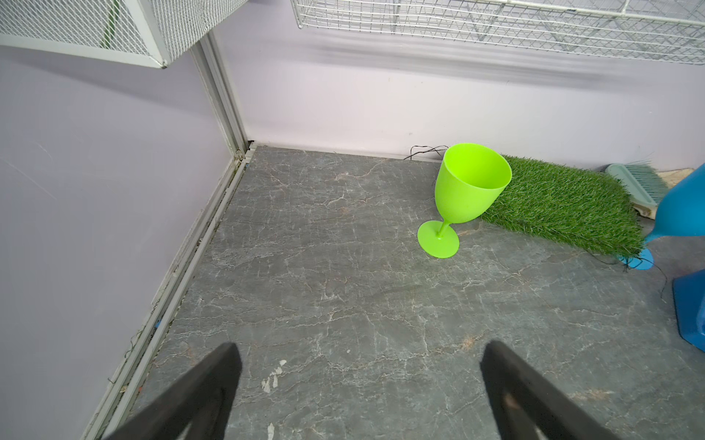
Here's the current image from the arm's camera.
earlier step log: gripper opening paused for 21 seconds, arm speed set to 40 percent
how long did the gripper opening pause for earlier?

it paused for 21 seconds.

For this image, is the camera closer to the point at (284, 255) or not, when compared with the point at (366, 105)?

yes

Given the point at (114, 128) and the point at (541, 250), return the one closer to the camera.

point at (114, 128)

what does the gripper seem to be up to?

it looks like it may be moving in to pick up a goblet, though it isn't holding anything yet.

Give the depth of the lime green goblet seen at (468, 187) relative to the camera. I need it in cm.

29.6

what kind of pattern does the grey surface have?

marble-like veins

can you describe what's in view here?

a bright green plastic goblet stands on a grey, marble-look surface, near a strip of fake grass. part of a blue goblet and another blue object show at the right edge, and white wire racks hang along the top. two dark gripper fingers reach in from the bottom.

